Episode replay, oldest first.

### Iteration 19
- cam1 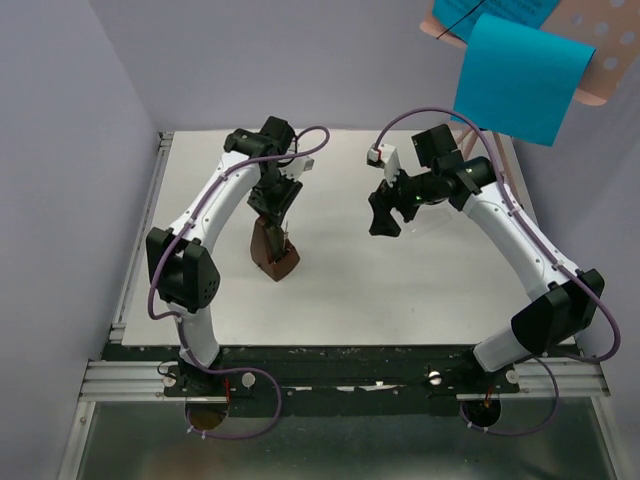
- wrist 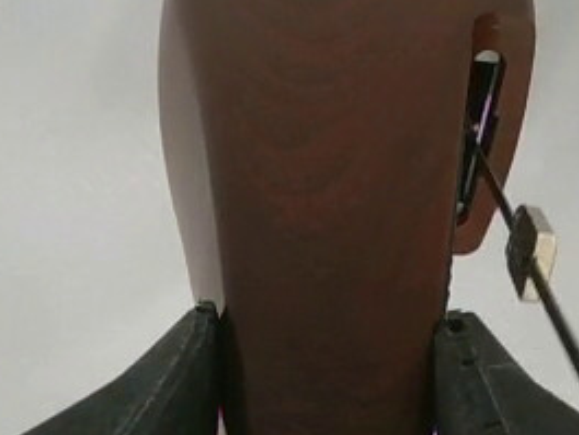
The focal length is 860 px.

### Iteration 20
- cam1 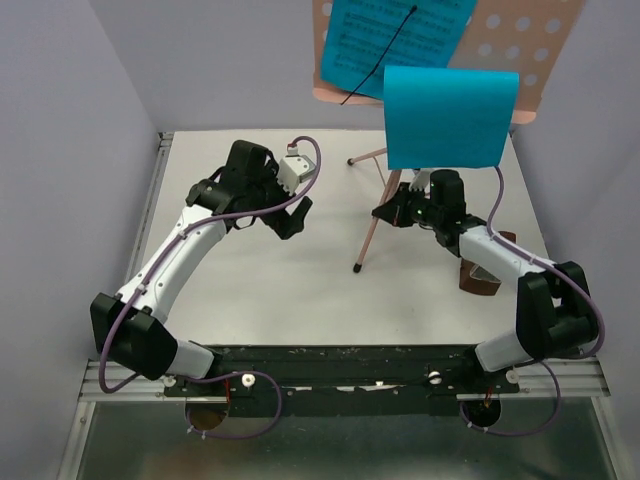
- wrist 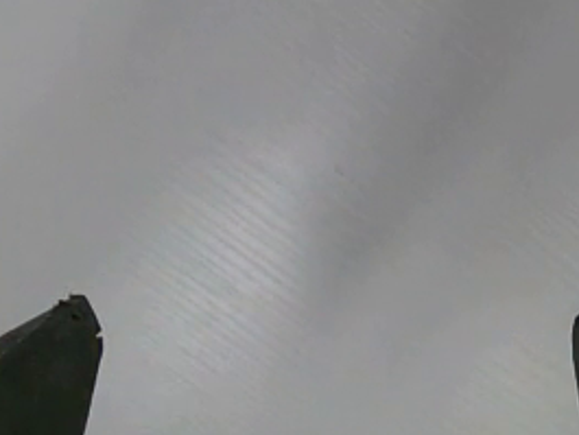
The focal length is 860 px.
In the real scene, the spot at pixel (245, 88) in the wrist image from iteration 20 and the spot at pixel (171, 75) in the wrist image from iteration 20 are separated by 3.1 centimeters, point to point.
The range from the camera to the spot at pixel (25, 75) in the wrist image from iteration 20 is 36.1 centimeters.
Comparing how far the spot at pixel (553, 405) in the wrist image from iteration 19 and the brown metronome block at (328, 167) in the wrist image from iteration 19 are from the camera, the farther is the brown metronome block at (328, 167) in the wrist image from iteration 19.
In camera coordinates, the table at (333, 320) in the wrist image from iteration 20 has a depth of 35.4 centimeters.
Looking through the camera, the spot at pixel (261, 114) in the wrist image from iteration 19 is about 16.3 centimeters away.
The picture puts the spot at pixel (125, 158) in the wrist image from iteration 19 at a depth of 32.3 centimeters.
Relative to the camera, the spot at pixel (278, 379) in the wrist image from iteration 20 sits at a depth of 35.8 centimeters.
